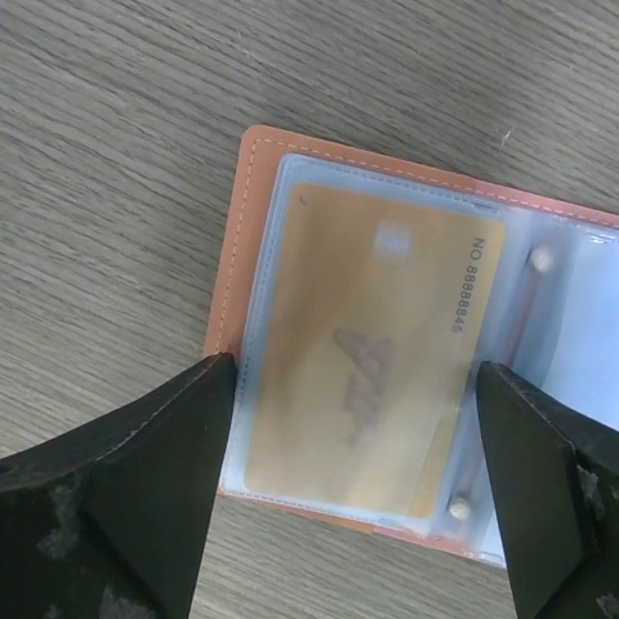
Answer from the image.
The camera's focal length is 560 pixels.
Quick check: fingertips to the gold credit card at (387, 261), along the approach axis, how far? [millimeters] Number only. 17
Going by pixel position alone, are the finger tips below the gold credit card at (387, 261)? yes
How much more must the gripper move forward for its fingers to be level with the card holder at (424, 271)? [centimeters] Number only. 1.5
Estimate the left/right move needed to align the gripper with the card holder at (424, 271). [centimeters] right 1.9
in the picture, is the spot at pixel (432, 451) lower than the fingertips yes
